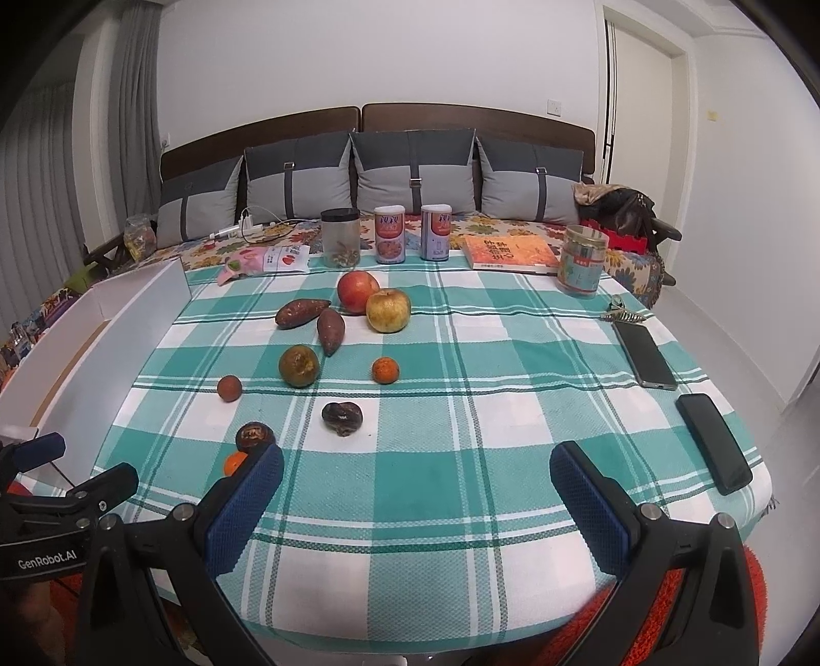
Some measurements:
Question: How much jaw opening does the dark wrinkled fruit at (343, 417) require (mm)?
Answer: 36 mm.

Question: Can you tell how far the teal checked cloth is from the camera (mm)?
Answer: 226 mm.

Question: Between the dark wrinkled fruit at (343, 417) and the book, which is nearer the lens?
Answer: The dark wrinkled fruit.

